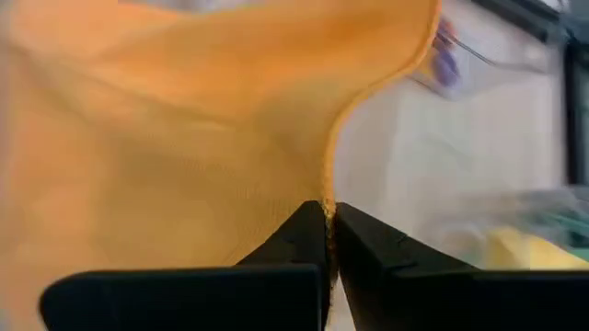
depth of the surface at x=245, y=119
221mm.

Judging by depth only, is the surface at x=498, y=29 nearer to the viewer than the surface at x=185, y=149?
Nope.

I need to know: is the surface at x=375, y=250 nearer the camera than the surface at x=471, y=128 is?
Yep.

Which one is more in the foreground, the surface at x=200, y=104 or the surface at x=425, y=160?
The surface at x=200, y=104.

If I drew a straight line from the surface at x=471, y=128 to the surface at x=498, y=29, how long would it be?
224mm.

For the log: distance between the surface at x=200, y=104 and the surface at x=185, y=149?
34mm.

